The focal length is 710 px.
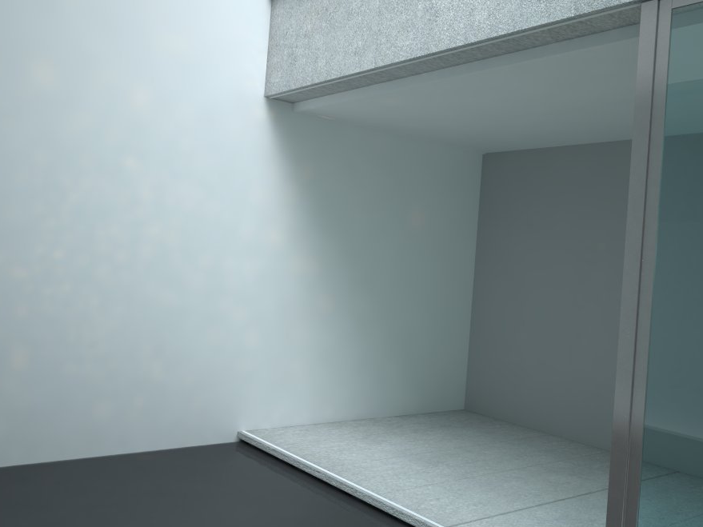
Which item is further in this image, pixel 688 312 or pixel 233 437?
pixel 233 437

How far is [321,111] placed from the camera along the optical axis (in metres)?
4.40

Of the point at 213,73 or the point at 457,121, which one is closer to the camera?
the point at 213,73

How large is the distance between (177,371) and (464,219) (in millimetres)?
2526

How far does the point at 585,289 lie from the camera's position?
15.7 feet

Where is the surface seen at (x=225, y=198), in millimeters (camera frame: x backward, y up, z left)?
(-4179, 384, 745)

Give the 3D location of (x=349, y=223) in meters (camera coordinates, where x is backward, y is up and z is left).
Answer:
(-4.77, 0.27, 0.01)

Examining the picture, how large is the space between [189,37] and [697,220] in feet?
9.49

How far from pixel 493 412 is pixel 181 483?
2660 millimetres

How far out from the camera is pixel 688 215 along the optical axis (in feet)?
7.44

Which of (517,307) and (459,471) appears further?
(517,307)

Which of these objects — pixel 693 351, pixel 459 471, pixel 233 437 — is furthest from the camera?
pixel 233 437

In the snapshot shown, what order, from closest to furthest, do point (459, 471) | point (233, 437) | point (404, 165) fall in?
point (459, 471) < point (233, 437) < point (404, 165)

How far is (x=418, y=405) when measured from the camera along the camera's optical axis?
17.3 feet

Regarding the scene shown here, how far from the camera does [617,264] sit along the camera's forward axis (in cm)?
462

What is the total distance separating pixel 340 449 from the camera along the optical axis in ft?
13.5

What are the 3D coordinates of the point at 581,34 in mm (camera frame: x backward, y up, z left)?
(-2789, 901, -907)

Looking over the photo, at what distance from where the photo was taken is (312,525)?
3080 mm

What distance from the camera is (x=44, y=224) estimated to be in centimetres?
355

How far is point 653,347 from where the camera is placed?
233 centimetres

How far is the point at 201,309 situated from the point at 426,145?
2.10 m

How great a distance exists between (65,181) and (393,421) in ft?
8.83

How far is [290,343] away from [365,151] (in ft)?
4.57
